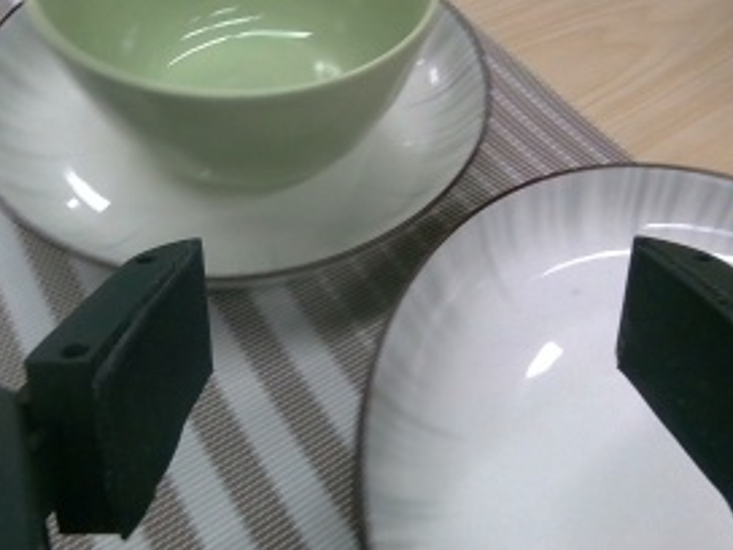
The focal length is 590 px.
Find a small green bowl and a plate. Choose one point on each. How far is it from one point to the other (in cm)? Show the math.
Small green bowl: at (233, 22), depth ≈ 23.3 cm
Plate: at (526, 465), depth ≈ 15.9 cm
Gap across the image ≈ 17.6 cm
Depth gap = 23.3 − 15.9 = 7.4 cm
Distance = √(gap across the image² + depth gap²) = √(17.6² + 7.4²) = 19.1 cm
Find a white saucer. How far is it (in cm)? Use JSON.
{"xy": [74, 179], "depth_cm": 21.0}
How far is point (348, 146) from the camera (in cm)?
19.2
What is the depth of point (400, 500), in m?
0.133
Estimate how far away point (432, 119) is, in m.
0.227
